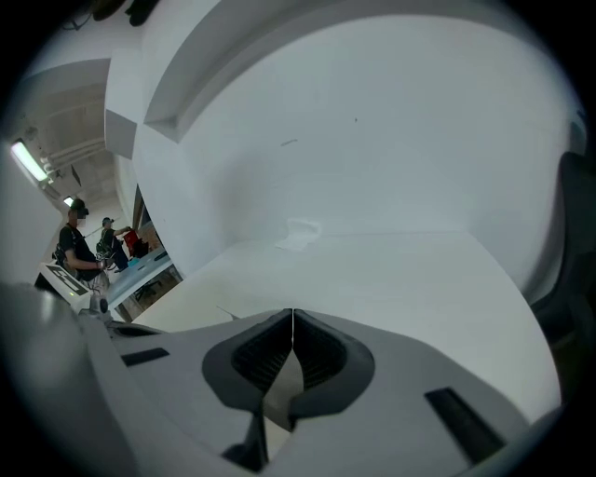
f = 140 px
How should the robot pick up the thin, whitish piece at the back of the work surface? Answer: It should approach slowly and gently pinch a raised edge, since the piece looks thin and light.
Does the scrap at (300, 232) appear closer to the camera than the surface at (276, 126) in this picture? Answer: No
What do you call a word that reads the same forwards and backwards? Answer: It is called a palindrome.
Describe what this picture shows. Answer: A wide-angle view over a gripper's dark jaws shows a mostly empty white work surface with white walls, while two people wearing caps stand in a room off to the left.
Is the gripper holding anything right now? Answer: The jaw tips are together and a pale shape shows between the jaws, but it isn't clear whether that is something being held.
